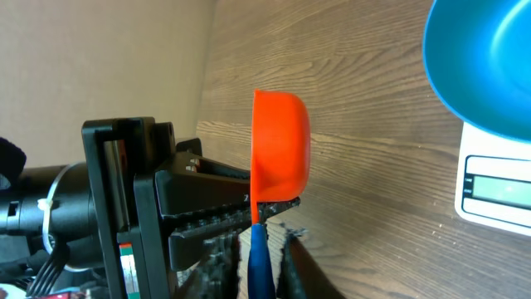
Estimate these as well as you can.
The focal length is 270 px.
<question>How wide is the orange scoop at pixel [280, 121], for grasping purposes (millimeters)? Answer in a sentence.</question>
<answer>The breadth of the orange scoop at pixel [280, 121] is about 30 mm.</answer>
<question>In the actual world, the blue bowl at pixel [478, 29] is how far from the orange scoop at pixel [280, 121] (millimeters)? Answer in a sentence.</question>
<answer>A straight line from the blue bowl at pixel [478, 29] to the orange scoop at pixel [280, 121] would be 217 mm long.</answer>
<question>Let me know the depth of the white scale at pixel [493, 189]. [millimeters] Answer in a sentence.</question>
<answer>The z-distance from the camera to the white scale at pixel [493, 189] is 236 mm.</answer>
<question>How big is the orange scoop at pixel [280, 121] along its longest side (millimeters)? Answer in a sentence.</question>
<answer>The overall length of the orange scoop at pixel [280, 121] works out to 57 mm.</answer>
